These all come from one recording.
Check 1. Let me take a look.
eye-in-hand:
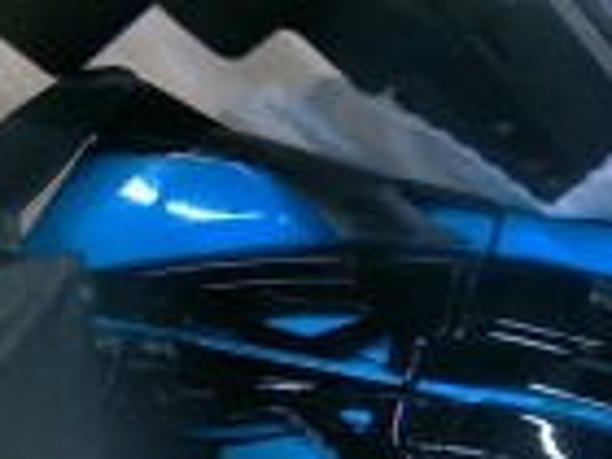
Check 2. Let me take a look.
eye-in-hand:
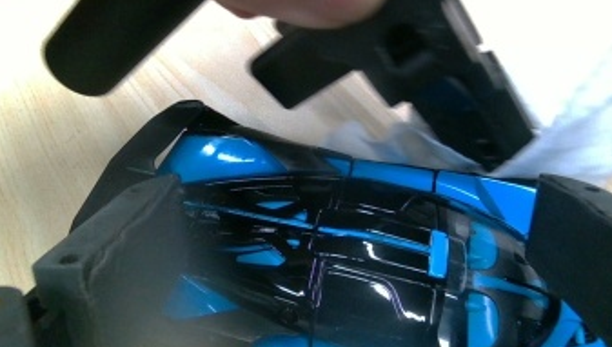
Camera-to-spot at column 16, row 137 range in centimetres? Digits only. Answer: 16.3
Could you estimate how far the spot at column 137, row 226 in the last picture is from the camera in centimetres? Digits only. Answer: 6.8
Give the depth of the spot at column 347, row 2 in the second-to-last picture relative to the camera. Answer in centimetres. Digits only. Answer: 9.5
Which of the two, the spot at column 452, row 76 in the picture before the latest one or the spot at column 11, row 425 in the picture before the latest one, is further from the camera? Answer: spot at column 452, row 76 in the picture before the latest one
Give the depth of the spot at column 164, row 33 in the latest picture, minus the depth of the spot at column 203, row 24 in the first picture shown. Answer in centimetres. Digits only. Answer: 2.9
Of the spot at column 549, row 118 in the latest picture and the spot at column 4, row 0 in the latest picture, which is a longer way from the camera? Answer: spot at column 4, row 0 in the latest picture
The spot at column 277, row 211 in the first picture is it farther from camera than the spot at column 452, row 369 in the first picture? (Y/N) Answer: Y
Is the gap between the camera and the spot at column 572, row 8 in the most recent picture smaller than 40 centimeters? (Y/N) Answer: Y
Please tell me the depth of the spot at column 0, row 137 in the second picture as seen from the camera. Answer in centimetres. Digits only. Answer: 16.3
